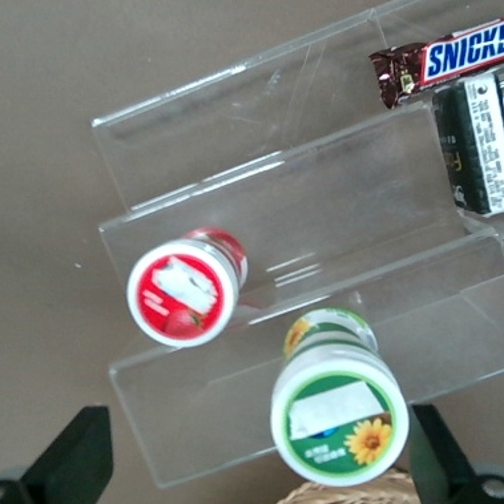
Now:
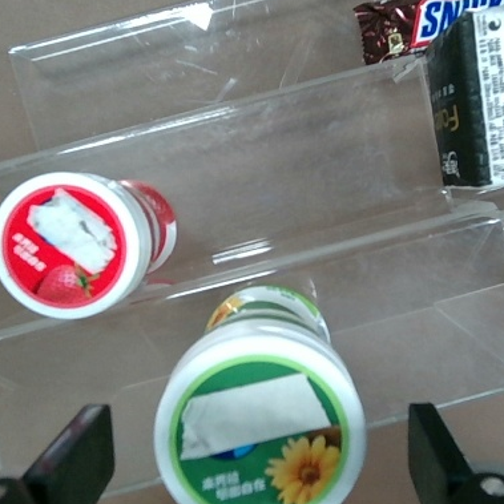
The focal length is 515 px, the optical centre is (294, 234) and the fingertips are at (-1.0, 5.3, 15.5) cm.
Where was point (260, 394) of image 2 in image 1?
[337, 396]
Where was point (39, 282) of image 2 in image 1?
[165, 323]
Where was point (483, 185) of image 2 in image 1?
[484, 213]
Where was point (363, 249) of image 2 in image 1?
[395, 272]
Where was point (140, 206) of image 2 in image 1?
[227, 259]
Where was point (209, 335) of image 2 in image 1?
[297, 357]
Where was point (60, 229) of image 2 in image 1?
[176, 285]
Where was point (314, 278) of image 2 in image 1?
[359, 291]
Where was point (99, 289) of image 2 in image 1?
[207, 324]
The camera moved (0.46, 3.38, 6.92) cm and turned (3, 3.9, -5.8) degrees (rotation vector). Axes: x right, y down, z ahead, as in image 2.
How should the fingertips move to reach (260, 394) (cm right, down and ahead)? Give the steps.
Same point in image 1: (337, 396)
Lens distortion: small
Without the rotation = (337, 396) rotated by (-3, -3.9, 5.8) degrees = (284, 428)
Shift in y = 428 − 394 = 34 px
Pixels from centre = 428 − 234 = 194 px
Depth = (focal length × move down − pixels from centre × move ahead) ÷ shift = (515 × 3.38 − 194 × 6.92) ÷ 34 = (1740.7 − 1342.48) ÷ 34 = 398.22 ÷ 34 = 11.7 cm
Right of the camera = (x − centre x) × depth ÷ focal length = (260 − 294) × 11.7 ÷ 515 = -0.8 cm
Down from the camera = (y − centre y) × depth ÷ focal length = (394 − 234) × 11.7 ÷ 515 = 3.6 cm
Offset = (right, down, depth) − fingertips = (-0.8, 3.6, 11.7) − (-1.0, 5.3, 15.5) = (0.2, -1.7, -3.8) cm
Would closing now pinch that exact spot? no
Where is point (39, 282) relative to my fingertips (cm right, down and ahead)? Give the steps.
Same point in image 1: (165, 323)
Lens distortion: small
Without the rotation = (165, 323) rotated by (-3, -3.9, 5.8) degrees = (116, 337)
Shift in x = 116 − 39 = 77 px
Pixels from centre = 116 − 294 = -178 px
Depth = (focal length × move right − pixels from centre × move ahead) ÷ shift = (515 × 0.46 − (-178) × 6.92) ÷ 77 = (236.9 − (-1231.76)) ÷ 77 = 1468.66 ÷ 77 = 19.1 cm
Right of the camera = (x − centre x) × depth ÷ focal length = (39 − 294) × 19.1 ÷ 515 = -9.5 cm
Down from the camera = (y − centre y) × depth ÷ focal length = (282 − 234) × 19.1 ÷ 515 = 1.8 cm
Offset = (right, down, depth) − fingertips = (-9.5, 1.8, 19.1) − (-1.0, 5.3, 15.5) = (-8.5, -3.5, 3.6) cm
Would closing now pinch that exact spot? no
